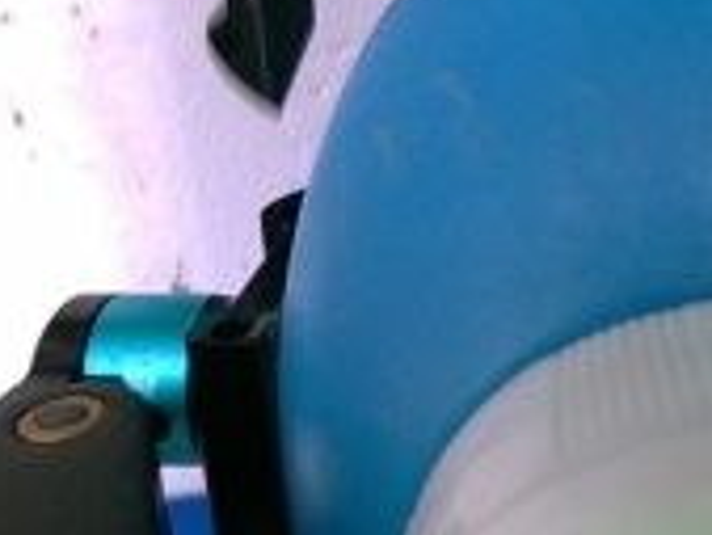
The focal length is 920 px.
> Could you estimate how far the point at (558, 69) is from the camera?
Looks like 7.8 cm.
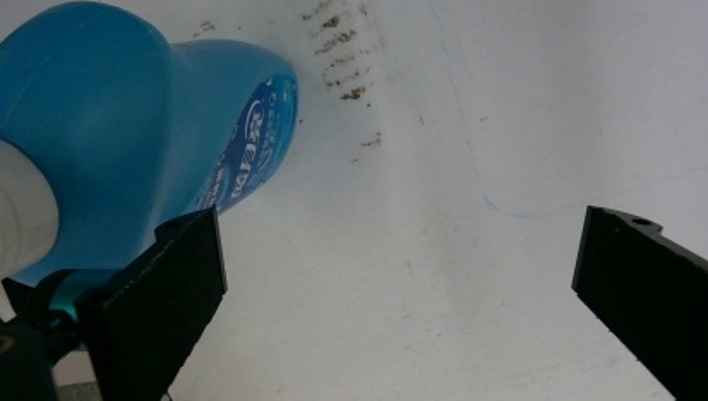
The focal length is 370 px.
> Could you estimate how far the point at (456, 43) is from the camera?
Looks like 22.8 cm.
